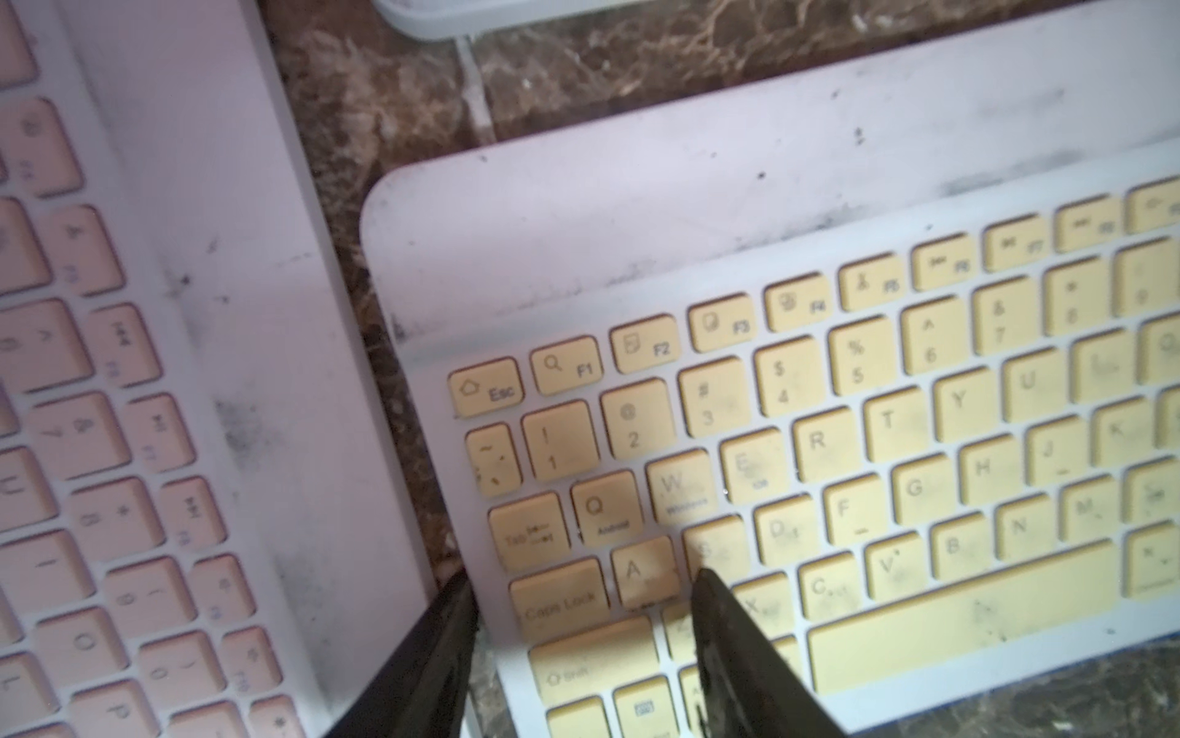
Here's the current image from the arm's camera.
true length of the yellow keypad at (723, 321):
1.4 centimeters
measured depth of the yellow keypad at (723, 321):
8.6 centimeters
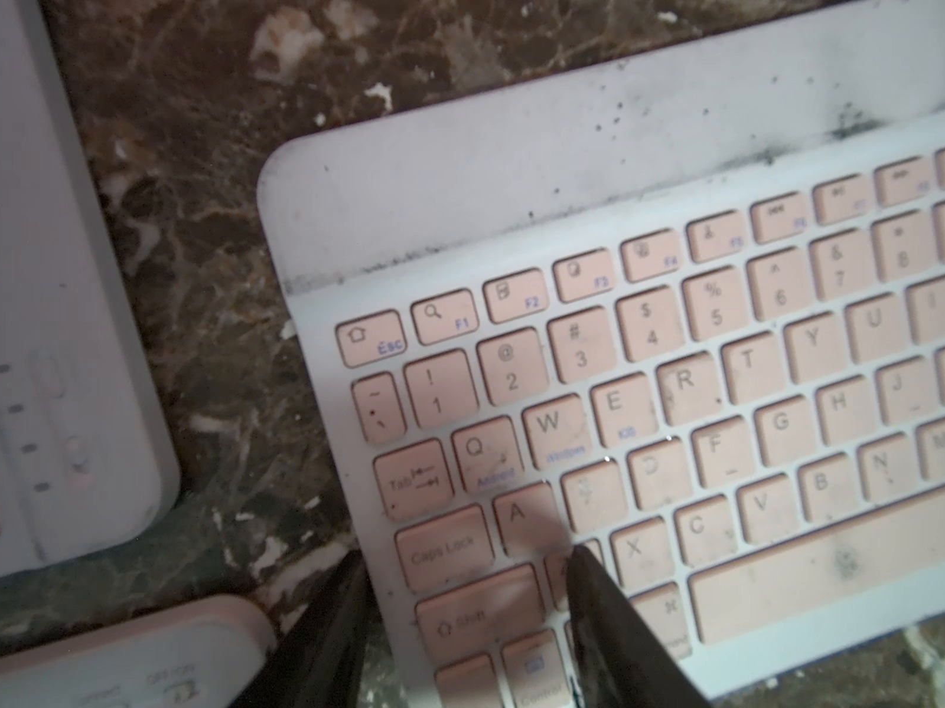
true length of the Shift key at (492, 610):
2.8 centimeters
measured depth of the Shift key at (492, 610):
9.1 centimeters
